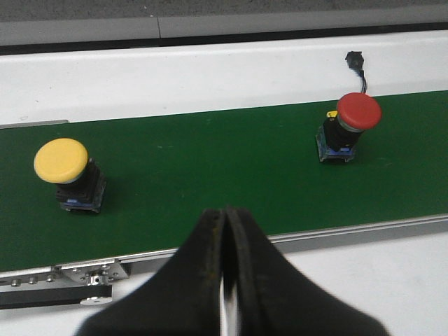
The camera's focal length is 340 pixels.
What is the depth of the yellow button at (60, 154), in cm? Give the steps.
Physical size ~ 3.5 cm
Opposite edges: (60, 138), (60, 183)
Size in pixels = 183 - 138 = 45 px
Distance from the camera = focal length * physical size / size in pixels = 340 * 3.5 / 45 = 26.4 cm
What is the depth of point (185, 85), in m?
0.48
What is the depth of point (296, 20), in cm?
51.7
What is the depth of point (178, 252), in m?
0.09
